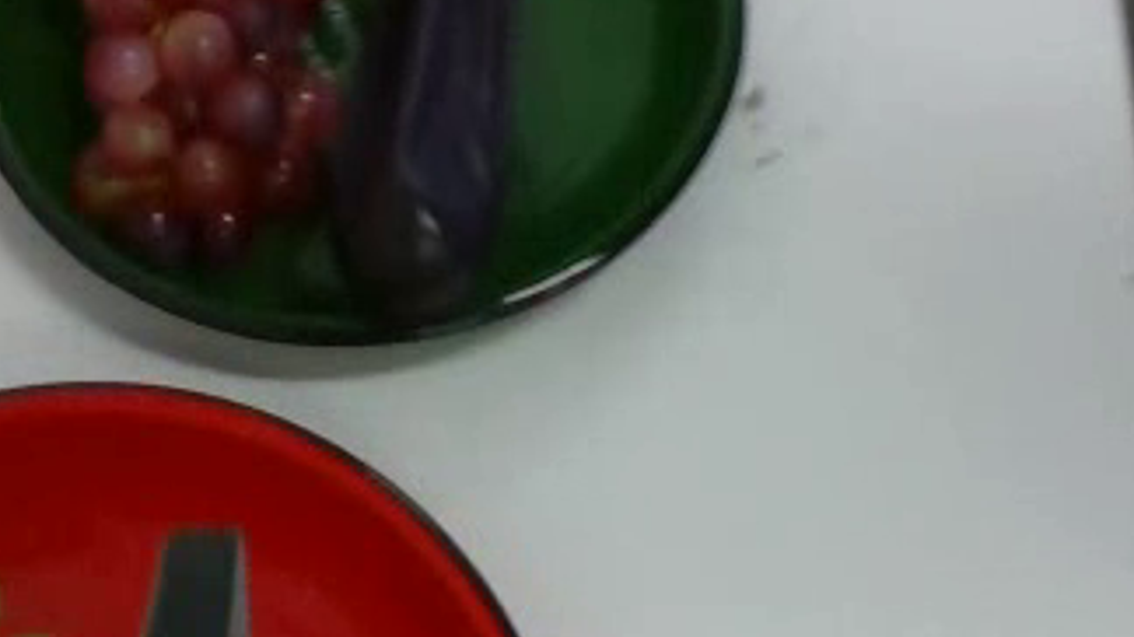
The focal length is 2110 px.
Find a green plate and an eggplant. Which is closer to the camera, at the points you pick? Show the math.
Green plate: pixel (631, 8), depth ≈ 62.3 cm
Eggplant: pixel (421, 152), depth ≈ 54.5 cm
Depths: 54.5 < 62.3
Closer to the camera: eggplant
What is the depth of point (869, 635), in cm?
54.1
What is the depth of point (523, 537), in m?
0.56
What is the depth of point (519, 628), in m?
0.55
